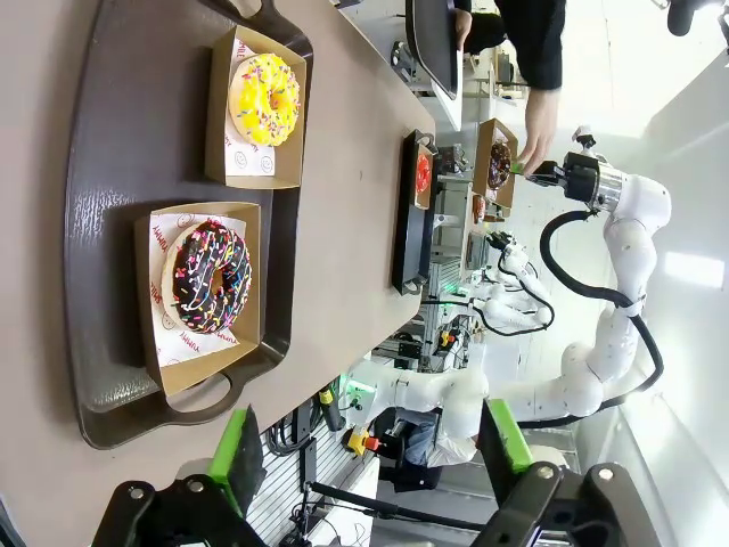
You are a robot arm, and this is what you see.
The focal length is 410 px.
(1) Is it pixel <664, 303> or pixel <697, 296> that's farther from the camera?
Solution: pixel <664, 303>
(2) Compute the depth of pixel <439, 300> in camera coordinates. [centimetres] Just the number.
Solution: 254
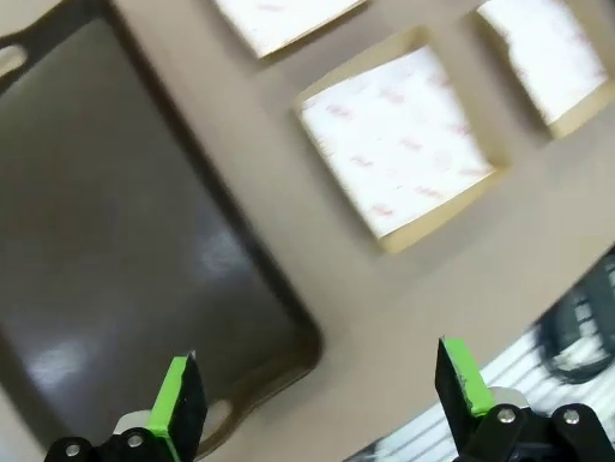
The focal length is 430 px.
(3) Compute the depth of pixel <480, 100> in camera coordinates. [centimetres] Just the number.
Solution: 36
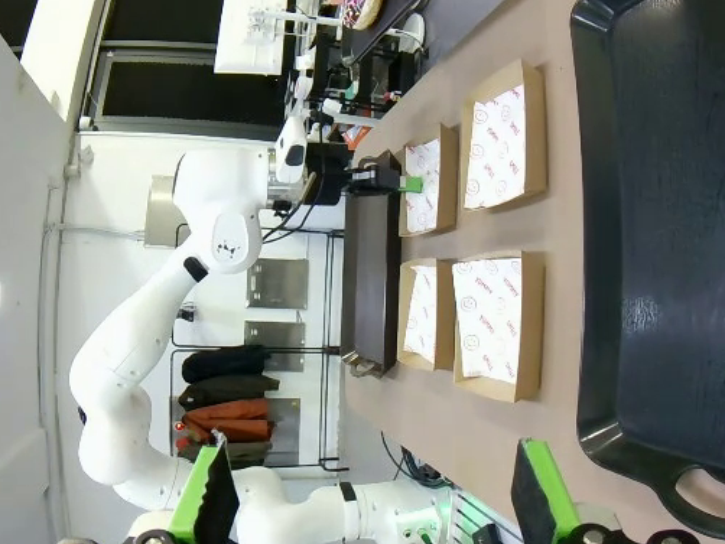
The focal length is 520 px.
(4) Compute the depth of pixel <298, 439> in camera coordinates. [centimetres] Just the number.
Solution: 416
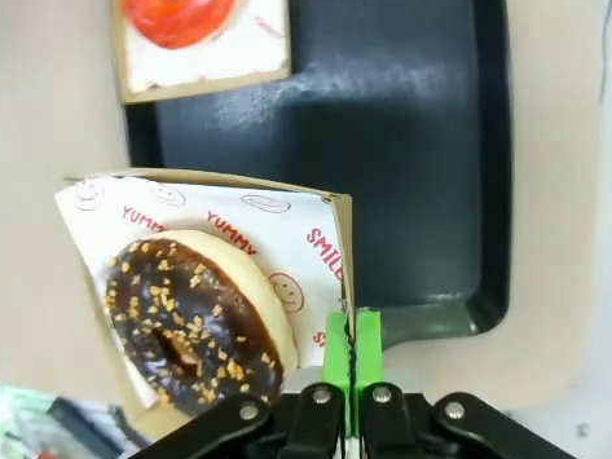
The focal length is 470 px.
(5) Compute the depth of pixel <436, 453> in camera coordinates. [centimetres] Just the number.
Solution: 9
